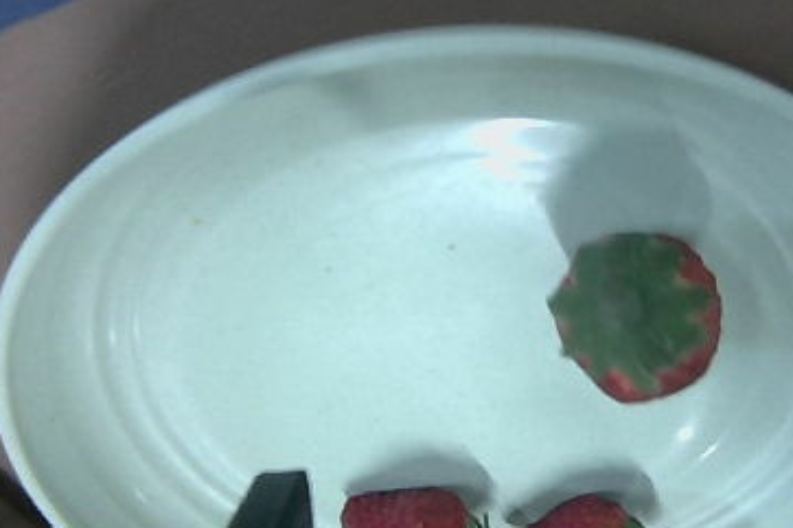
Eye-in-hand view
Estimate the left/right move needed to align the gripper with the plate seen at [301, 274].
2.4 in to the left
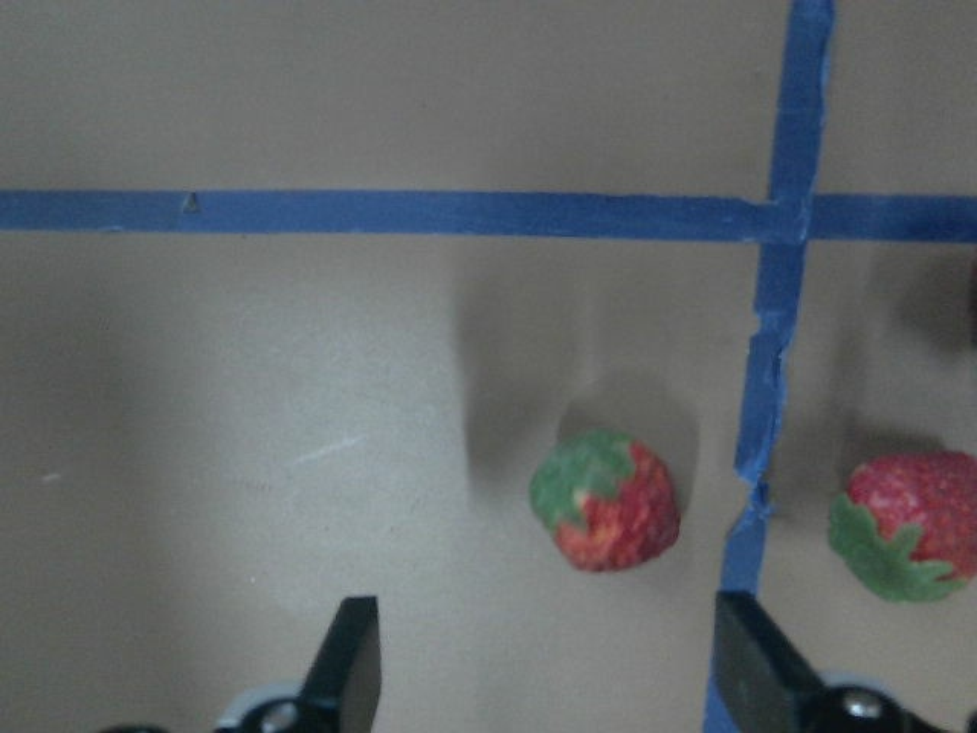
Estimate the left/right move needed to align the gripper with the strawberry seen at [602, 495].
0.5 in to the right
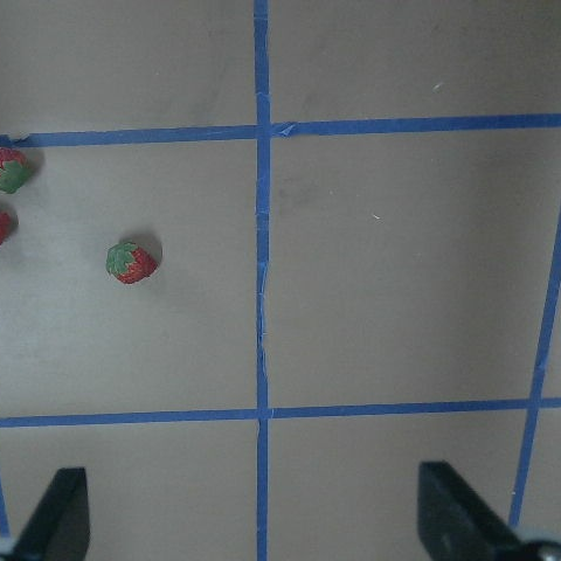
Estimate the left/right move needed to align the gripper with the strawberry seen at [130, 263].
2.8 in to the left
